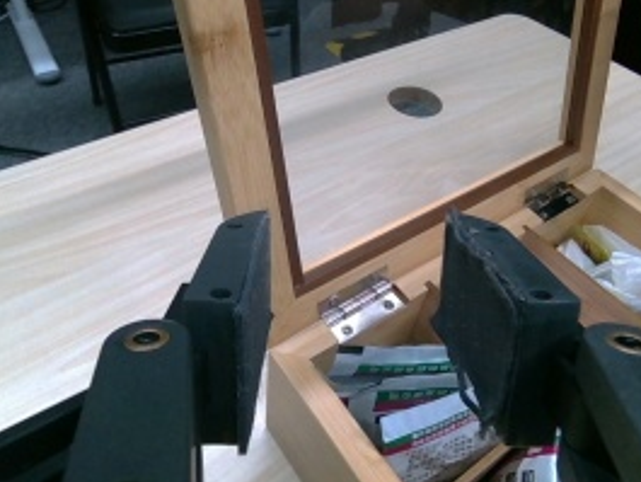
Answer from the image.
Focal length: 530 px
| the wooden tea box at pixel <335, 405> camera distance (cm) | 19.8 |
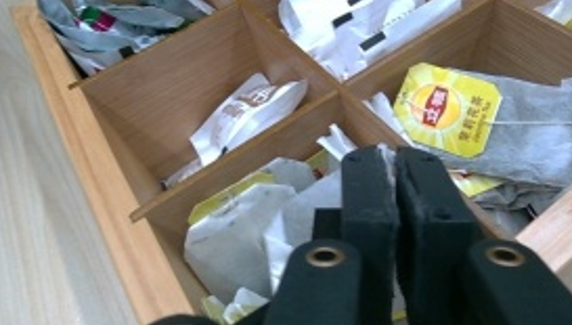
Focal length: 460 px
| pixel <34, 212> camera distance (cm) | 24.5 |
